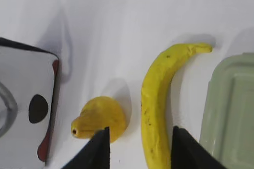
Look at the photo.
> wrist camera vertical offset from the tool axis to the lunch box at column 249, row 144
63 mm down
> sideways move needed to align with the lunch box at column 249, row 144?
105 mm right
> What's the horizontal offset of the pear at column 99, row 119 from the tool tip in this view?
53 mm left
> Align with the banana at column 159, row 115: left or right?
right
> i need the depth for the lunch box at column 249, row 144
224 mm
